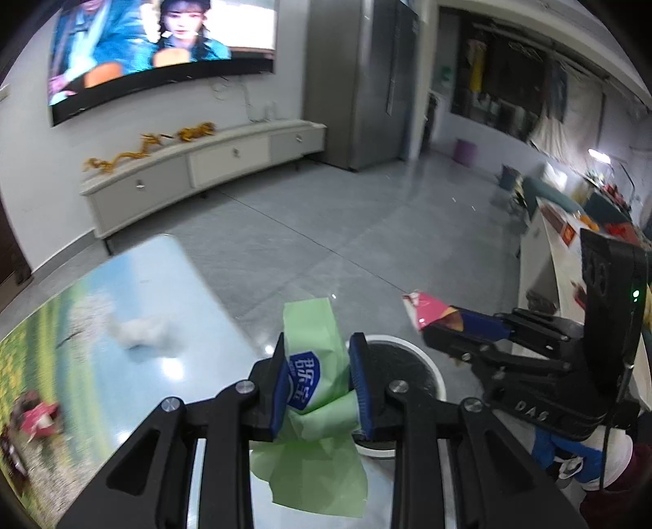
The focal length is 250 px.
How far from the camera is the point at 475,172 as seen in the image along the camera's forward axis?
272.6cm

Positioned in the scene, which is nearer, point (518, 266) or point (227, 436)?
point (227, 436)

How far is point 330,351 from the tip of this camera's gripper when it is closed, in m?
0.032

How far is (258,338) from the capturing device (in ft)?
2.473

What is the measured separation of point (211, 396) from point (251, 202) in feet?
4.607

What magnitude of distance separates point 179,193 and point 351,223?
996mm

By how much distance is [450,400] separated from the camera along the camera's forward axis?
24.23 inches

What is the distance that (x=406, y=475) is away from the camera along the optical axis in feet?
0.142

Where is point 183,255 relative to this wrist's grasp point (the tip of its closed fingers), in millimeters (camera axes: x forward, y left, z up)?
(202, 208, 62)

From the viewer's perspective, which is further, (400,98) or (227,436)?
(400,98)

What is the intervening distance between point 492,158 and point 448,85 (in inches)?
50.74

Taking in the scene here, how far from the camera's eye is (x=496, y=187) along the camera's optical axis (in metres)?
2.363

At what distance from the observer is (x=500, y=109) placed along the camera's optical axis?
90.99 inches

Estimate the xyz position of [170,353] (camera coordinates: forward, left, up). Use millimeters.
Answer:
(219, 160, -83)

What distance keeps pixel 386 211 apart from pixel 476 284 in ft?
2.296

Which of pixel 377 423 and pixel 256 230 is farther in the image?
pixel 256 230

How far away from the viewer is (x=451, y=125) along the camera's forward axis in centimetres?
292.4

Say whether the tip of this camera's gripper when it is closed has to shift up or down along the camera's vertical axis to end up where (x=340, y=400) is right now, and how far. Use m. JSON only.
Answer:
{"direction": "down", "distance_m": 0.018}

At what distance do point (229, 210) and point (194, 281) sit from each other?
1.190m

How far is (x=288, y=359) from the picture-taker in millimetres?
98

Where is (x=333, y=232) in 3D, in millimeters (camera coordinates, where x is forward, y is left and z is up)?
(1226, -51, 203)

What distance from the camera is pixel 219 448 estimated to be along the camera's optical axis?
1.93 inches

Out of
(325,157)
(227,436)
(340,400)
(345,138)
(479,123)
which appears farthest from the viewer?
(479,123)

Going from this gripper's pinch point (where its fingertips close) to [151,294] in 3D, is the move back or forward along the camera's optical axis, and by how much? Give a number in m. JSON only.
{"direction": "forward", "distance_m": 0.143}

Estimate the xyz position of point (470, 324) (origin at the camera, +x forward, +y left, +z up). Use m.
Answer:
(0.164, -0.112, -0.039)

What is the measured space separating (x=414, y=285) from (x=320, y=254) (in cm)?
42.5

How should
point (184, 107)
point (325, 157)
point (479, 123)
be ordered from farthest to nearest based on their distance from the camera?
point (479, 123) → point (325, 157) → point (184, 107)
